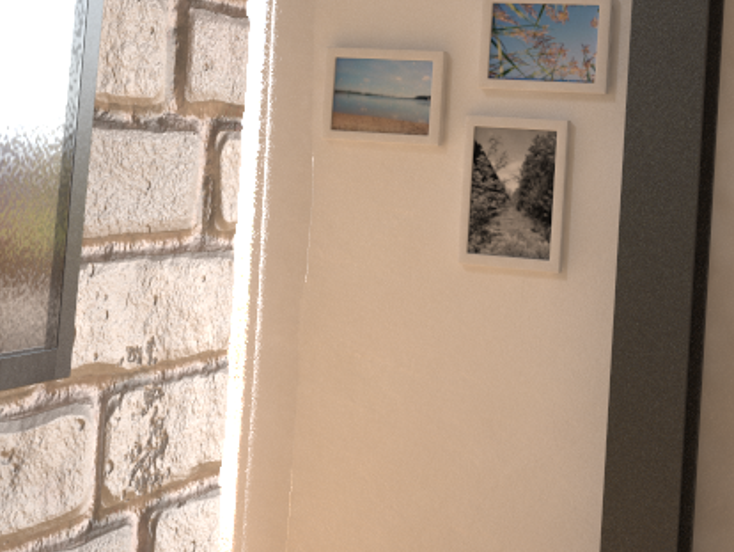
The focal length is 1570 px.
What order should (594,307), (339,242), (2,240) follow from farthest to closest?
(339,242) > (594,307) > (2,240)

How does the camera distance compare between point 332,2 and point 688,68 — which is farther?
point 332,2

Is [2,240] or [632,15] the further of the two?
[632,15]

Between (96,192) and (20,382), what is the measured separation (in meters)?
0.18

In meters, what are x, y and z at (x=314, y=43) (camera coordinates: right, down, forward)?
(-0.10, -0.47, 3.12)

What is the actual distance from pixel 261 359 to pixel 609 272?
711 mm

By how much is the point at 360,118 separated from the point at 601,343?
0.64m

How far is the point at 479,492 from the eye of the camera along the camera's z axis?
304 cm

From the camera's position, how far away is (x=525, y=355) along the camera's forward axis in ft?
9.80

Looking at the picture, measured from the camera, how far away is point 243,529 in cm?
316

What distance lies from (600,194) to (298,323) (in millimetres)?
671

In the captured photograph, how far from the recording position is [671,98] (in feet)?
8.76

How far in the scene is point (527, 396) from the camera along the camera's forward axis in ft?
9.81

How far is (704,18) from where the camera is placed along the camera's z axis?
264 centimetres

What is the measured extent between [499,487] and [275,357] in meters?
0.50

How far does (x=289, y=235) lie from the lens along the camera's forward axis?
312cm

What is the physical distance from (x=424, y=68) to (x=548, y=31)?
0.85 feet

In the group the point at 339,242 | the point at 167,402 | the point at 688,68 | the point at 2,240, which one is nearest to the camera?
the point at 2,240

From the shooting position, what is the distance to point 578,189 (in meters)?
2.92

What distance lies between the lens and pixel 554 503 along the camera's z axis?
298cm

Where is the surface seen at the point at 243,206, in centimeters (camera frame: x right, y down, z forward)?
(-25, -14, 318)

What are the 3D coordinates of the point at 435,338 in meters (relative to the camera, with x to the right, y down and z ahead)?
(0.13, 0.12, 3.06)
